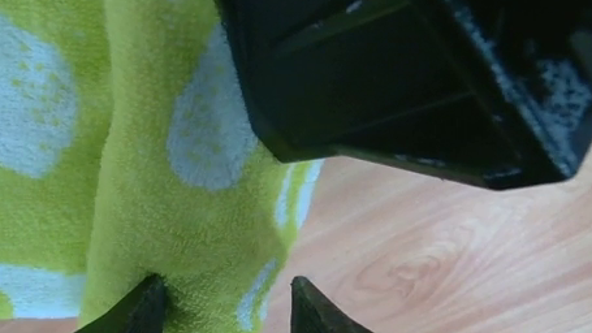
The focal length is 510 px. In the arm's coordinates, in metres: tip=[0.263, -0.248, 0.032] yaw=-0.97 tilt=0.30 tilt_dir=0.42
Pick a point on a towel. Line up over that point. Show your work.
Towel: at (26, 115)
Spot straight below the gripper: (225, 293)
Offset right in the image ≈ -0.048 m
Offset up in the image ≈ 0.054 m
Image right, in the arm's axes = (cos(yaw), sin(yaw)) = (cos(-0.97), sin(-0.97)) = (0.565, -0.825)
Image up, in the arm's axes = (-sin(yaw), cos(yaw)) = (0.825, 0.565)
Move = offset right × image right + offset up × image up = -0.048 × (0.565, -0.825) + 0.054 × (0.825, 0.565) = (0.017, 0.070) m
Goal = tip + move = (0.263, -0.248) + (0.017, 0.070) = (0.280, -0.178) m
Distance to move = √(0.017² + 0.070²) = 0.072 m
Lined up before moving (within 0.02 m)? 0.072 ≥ 0.02, so no
